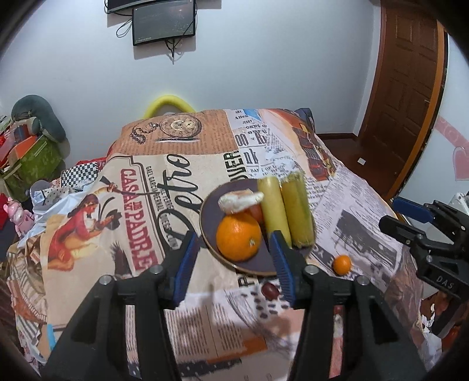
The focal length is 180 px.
If you measured straight from the green corn-like cob located at [296, 217] to the dark round plate located at [258, 262] with a ruler, what would you get? Answer: 83 millimetres
Any idea how wide the green corn-like cob is? Answer: 35 millimetres
distance from the printed newspaper-style cloth located at [147, 205] to the dark red fruit located at [269, 290]? Answer: 260 millimetres
